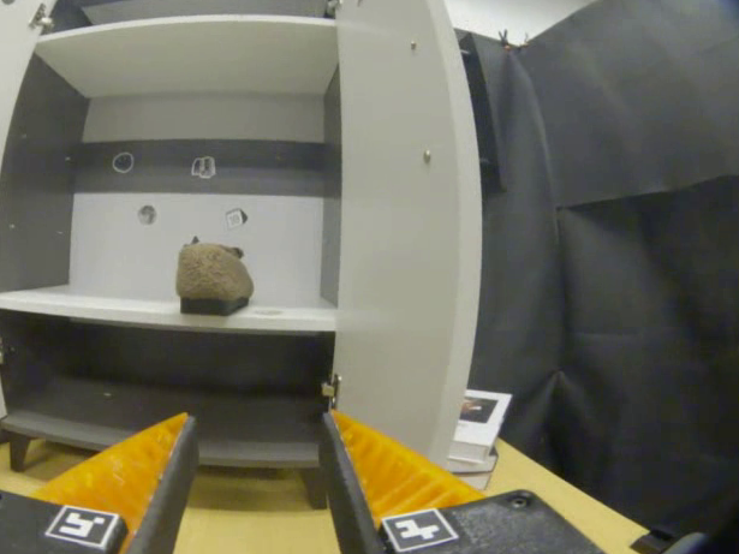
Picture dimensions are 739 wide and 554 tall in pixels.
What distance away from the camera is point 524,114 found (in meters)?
1.079

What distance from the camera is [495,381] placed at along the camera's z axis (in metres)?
1.118

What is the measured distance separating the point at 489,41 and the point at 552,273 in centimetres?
90.2

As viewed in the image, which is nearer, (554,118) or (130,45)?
(130,45)

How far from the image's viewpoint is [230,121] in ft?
2.087

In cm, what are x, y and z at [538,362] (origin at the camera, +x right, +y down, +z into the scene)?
(56.0, 29.9, 113.0)

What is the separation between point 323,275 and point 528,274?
0.708 m

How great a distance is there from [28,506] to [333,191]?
57.1cm

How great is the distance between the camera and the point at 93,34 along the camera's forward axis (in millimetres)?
328

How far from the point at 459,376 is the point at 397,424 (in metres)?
0.076

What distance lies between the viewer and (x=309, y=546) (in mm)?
360

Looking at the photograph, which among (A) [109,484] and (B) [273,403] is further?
(B) [273,403]

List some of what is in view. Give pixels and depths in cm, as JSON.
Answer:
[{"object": "shelved shoe", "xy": [213, 278], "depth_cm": 36.2}]

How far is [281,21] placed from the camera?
40.7cm

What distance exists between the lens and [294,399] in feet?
1.945

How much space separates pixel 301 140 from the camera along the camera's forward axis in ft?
2.205

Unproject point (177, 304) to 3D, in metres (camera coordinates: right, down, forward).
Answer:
(-0.226, 0.039, 0.415)

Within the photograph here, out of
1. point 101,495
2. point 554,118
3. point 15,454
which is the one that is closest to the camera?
point 101,495
